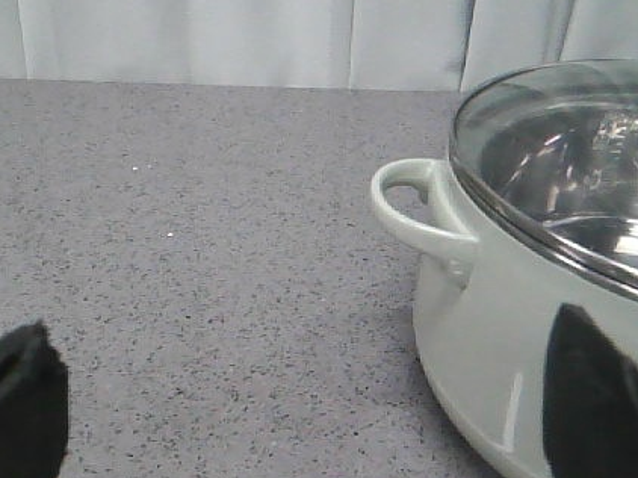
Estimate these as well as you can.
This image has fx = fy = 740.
> Which object, the surface at (502, 26) or the surface at (41, 439), has more distance to the camera?
A) the surface at (41, 439)
B) the surface at (502, 26)
B) the surface at (502, 26)
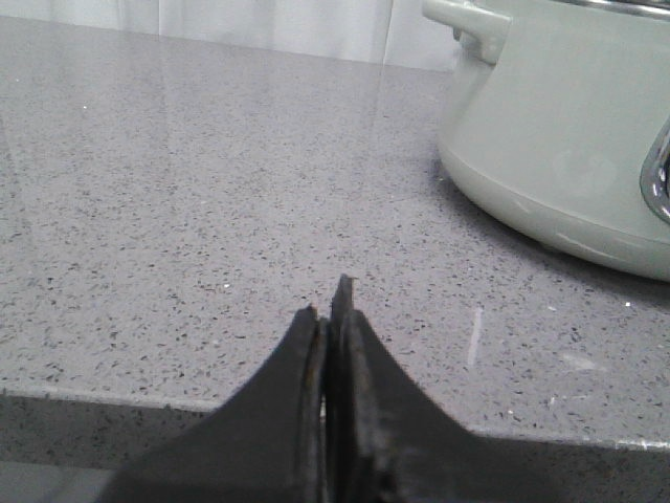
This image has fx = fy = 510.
> Which object, the surface at (440, 239) or the surface at (180, 265), has more distance to the camera?
A) the surface at (440, 239)
B) the surface at (180, 265)
A) the surface at (440, 239)
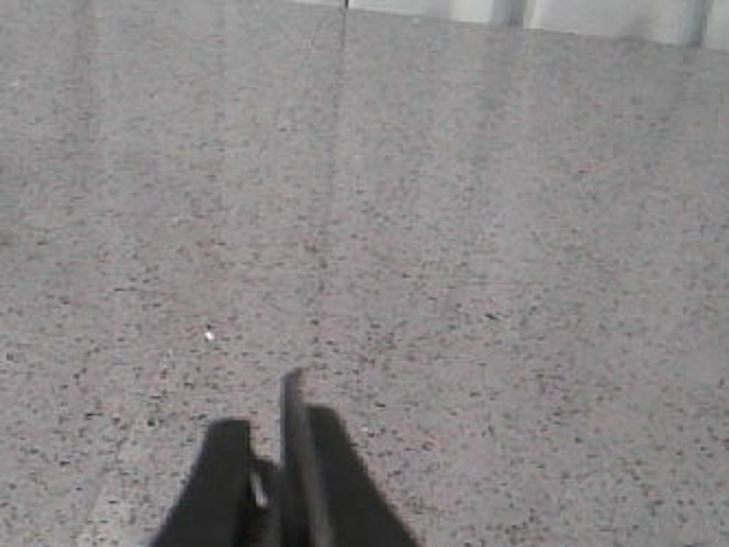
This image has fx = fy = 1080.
> Which object, the surface at (445, 464) or the surface at (403, 57), has more distance to the camera?
A) the surface at (403, 57)
B) the surface at (445, 464)
A) the surface at (403, 57)
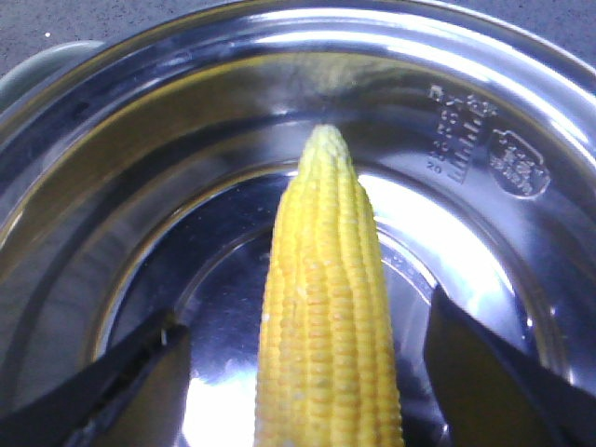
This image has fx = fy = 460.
> Which object, the surface at (92, 226) or the surface at (584, 146), has more distance to the camera?
A) the surface at (584, 146)
B) the surface at (92, 226)
B) the surface at (92, 226)
